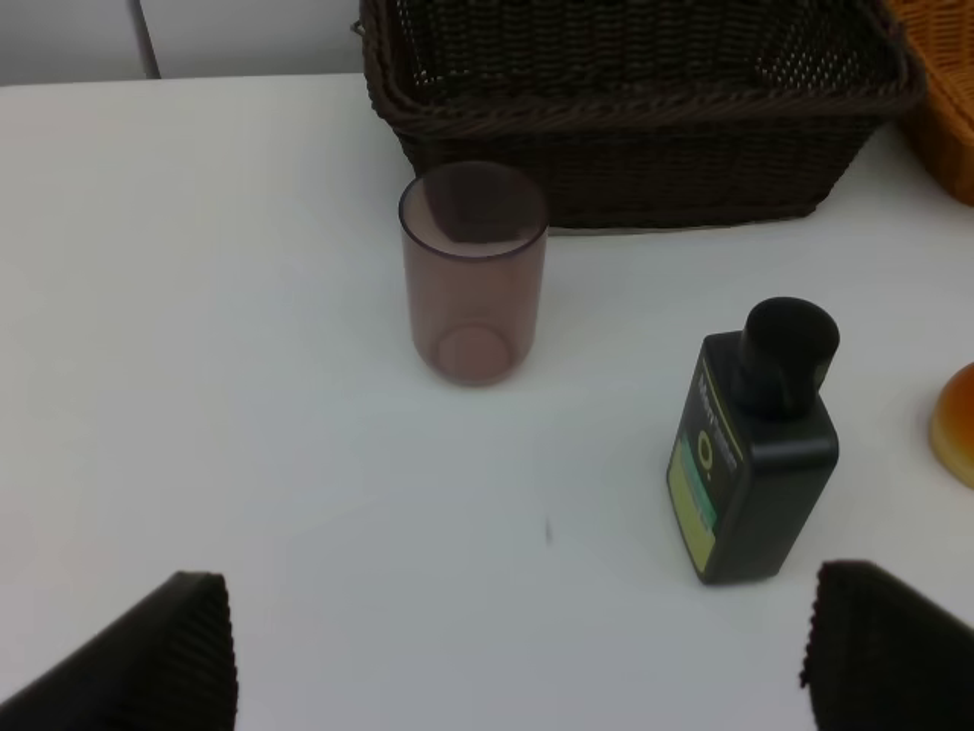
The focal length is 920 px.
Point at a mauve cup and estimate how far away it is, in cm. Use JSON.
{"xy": [475, 217], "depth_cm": 43.8}
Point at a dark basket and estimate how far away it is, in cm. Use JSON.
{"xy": [650, 113], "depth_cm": 46.3}
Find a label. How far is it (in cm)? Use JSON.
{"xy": [708, 457], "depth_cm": 37.3}
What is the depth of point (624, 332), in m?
0.501
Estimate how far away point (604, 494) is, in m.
0.435
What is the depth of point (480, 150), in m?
0.470
